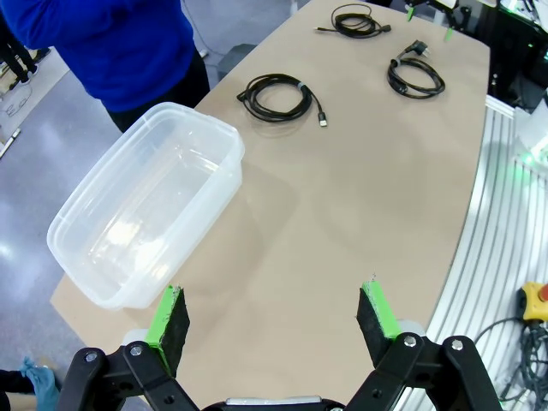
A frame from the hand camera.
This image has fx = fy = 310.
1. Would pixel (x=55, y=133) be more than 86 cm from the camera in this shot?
yes
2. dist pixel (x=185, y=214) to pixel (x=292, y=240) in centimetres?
17.8 cm
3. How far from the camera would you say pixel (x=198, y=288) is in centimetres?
47.4 cm
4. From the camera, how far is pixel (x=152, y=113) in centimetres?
51.0 cm
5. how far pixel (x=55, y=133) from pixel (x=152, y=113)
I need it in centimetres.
230.7 cm
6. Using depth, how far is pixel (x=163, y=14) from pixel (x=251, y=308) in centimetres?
63.7 cm
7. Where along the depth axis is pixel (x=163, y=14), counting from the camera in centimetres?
56.8 cm
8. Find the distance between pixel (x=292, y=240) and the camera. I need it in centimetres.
49.5 cm
